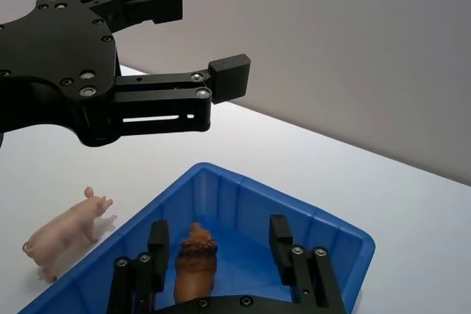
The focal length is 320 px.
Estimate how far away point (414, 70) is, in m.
0.401
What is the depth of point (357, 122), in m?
0.476
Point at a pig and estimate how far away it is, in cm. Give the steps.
Pixel: (51, 239)
Edge pixels: (37, 263), (106, 199)
Size in the image = sqrt((106 - 37)^2 + (263 - 199)^2) = 94 px
Real size ≈ 8.6 cm
Distance = focal length * real size / size in the image = 320 * 8.6 / 94 = 29.3 cm
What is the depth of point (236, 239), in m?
0.344
